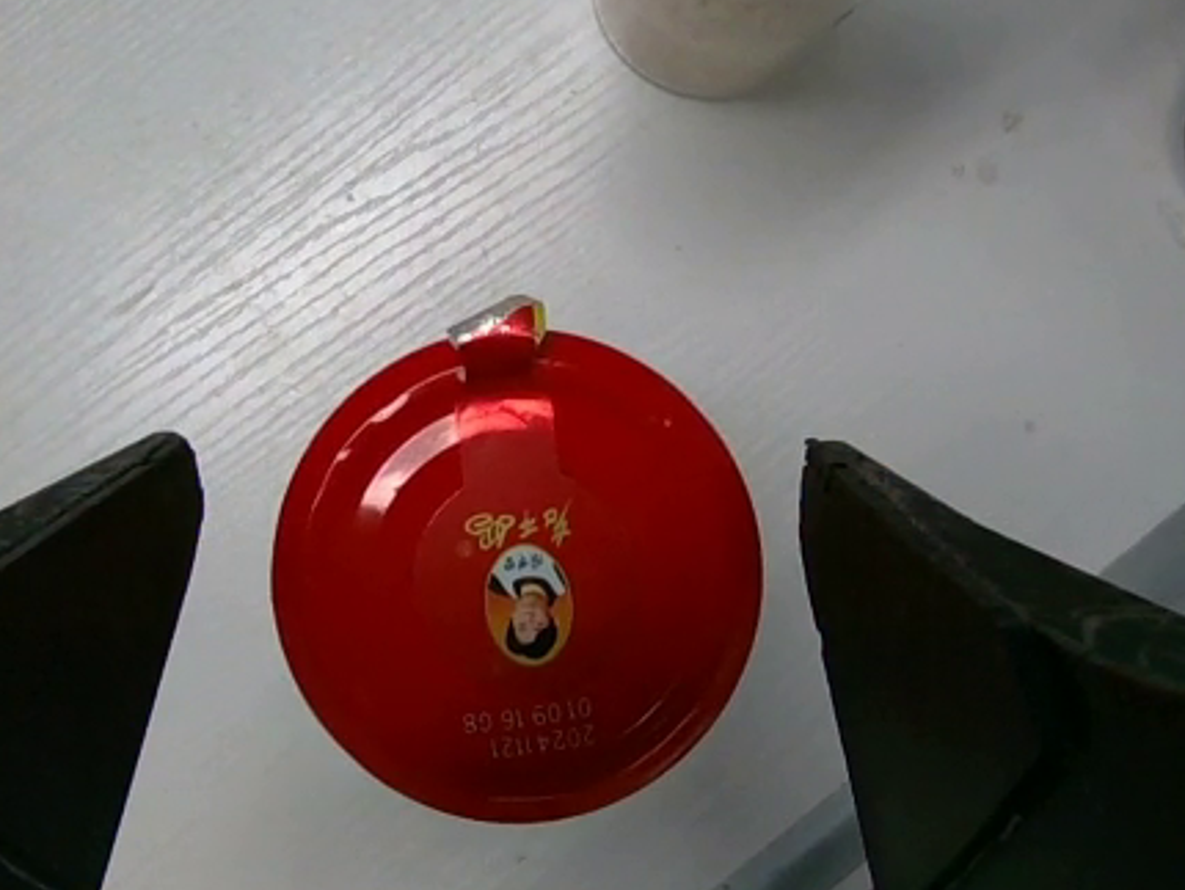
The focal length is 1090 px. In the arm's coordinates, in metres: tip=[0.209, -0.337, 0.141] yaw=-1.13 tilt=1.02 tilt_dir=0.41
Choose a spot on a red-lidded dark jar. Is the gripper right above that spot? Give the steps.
Red-lidded dark jar: pixel (519, 571)
Where the gripper would land: (494, 462)
Gap right in the picture ≈ 0.003 m
Gap up in the picture ≈ -0.015 m
Picture right, in the arm's axes = (cos(yaw), sin(yaw)) = (cos(-1.13), sin(-1.13)) = (0.427, -0.904)
Picture up, in the arm's axes = (-sin(yaw), cos(yaw)) = (0.904, 0.427)
Move = gap right × picture right + gap up × picture up = 0.003 × (0.427, -0.904) + (-0.015) × (0.904, 0.427) = (-0.012, -0.009) m
New position = tip + move = (0.209, -0.337) + (-0.012, -0.009) = (0.197, -0.346) m
Length of the move = √((-0.012)² + (-0.009)²) = 0.015 m
Lined up (within 0.02 m)? 0.015 < 0.02, so yes
